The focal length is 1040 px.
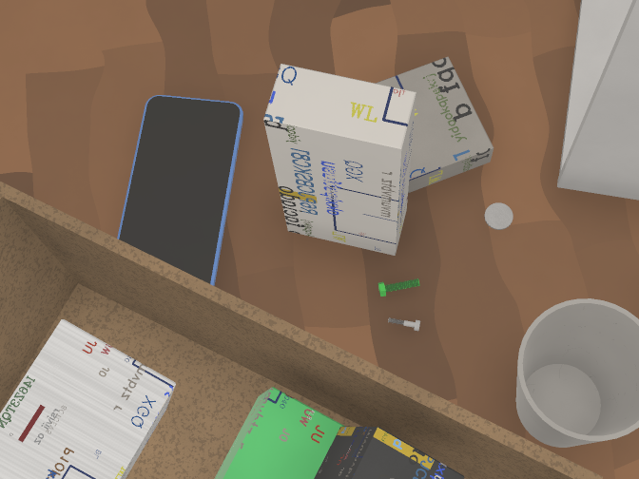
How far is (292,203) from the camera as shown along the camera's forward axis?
71.8 centimetres

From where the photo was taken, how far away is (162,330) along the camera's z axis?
751 mm

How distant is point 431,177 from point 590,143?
12.3 centimetres

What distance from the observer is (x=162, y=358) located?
29.27 inches

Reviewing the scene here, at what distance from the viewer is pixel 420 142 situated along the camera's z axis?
0.766 meters

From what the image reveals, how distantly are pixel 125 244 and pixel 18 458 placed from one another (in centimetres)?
13.3

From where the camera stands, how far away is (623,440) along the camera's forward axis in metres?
0.710

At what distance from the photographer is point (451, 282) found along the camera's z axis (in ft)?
2.478

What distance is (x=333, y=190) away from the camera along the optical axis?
67.6cm

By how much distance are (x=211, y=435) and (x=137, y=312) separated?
0.106m

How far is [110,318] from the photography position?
29.74 inches

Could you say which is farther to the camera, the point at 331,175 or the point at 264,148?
the point at 264,148

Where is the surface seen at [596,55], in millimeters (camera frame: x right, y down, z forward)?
(216, -144, 805)

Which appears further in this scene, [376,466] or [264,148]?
[264,148]

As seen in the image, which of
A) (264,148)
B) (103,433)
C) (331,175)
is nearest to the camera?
(103,433)

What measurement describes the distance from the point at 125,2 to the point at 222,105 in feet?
0.429

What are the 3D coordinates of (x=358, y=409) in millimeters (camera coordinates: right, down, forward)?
(25, 109, 665)
